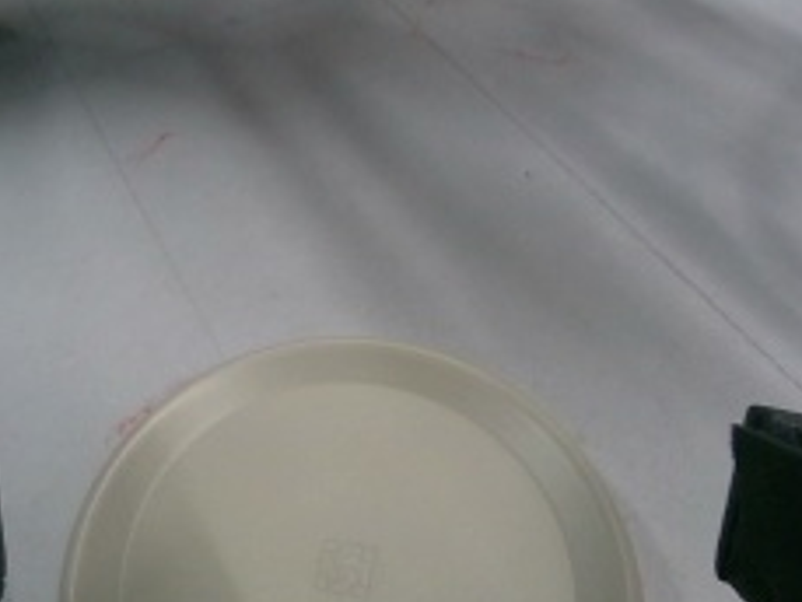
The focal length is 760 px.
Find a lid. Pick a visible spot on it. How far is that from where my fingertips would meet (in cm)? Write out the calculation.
Where the fingertips would meet: pixel (349, 435), depth: about 11.2 cm
Lid: pixel (355, 593), depth: about 10.6 cm
Forward = object depth - fingertip depth = 10.6 - 11.2 = -0.6 cm
Right of the fingertips: about 0.0 cm
Down from the fingertips: about 2.2 cm
Straight-line distance = sqrt(forward^2 + right^2 + down^2) = sqrt((-0.6)^2 + 0.0^2 + 2.2^2) = 2.3 cm
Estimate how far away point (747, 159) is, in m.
0.175
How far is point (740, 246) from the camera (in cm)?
16.0
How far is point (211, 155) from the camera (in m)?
0.187
